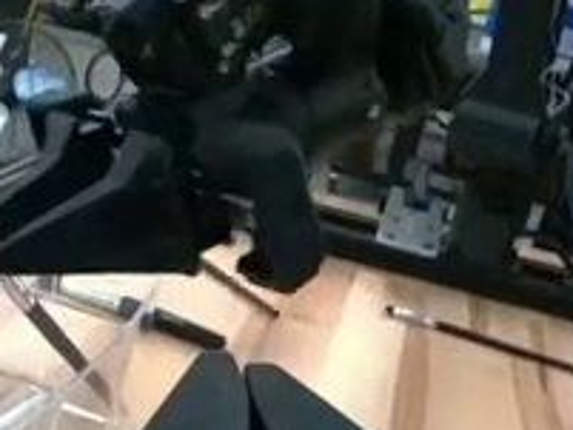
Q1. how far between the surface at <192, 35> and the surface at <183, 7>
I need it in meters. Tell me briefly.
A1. The distance of the surface at <192, 35> from the surface at <183, 7> is about 0.011 m.

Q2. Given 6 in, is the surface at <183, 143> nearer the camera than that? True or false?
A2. false

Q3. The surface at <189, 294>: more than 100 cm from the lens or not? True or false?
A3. false

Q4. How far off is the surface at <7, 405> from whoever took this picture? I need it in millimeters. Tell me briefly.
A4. Measured from the camera, the surface at <7, 405> is 347 mm away.

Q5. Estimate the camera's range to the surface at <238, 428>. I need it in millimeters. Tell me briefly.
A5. The camera sees the surface at <238, 428> at a depth of 84 mm.

